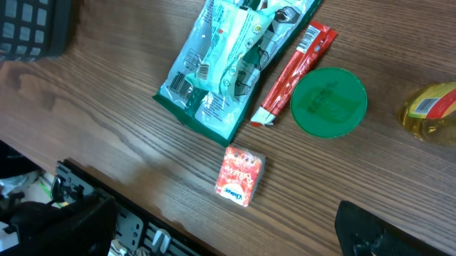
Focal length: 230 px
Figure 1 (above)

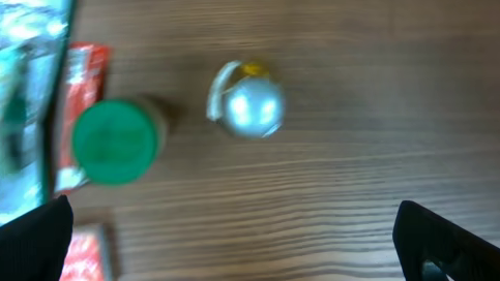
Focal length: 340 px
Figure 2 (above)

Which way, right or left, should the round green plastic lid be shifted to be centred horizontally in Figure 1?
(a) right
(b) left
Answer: b
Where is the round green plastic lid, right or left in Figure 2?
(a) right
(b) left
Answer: b
